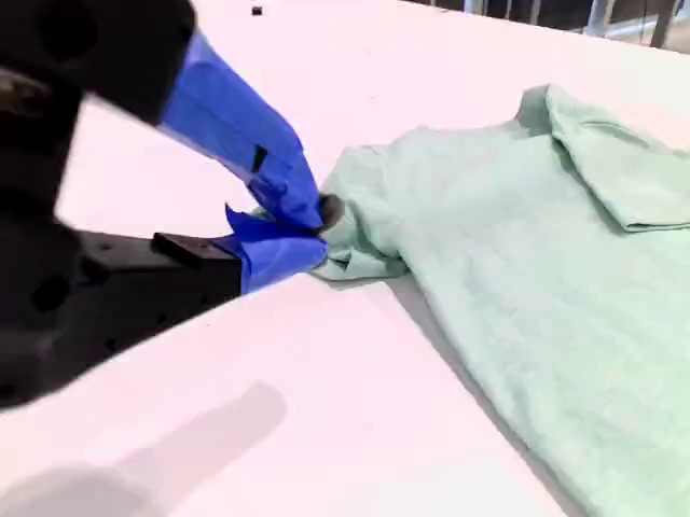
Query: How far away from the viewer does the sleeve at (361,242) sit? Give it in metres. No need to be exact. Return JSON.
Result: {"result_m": 0.20}
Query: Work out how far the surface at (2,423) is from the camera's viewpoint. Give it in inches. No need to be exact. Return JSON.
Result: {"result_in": 5}
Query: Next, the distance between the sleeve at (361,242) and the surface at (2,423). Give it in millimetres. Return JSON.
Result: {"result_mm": 135}
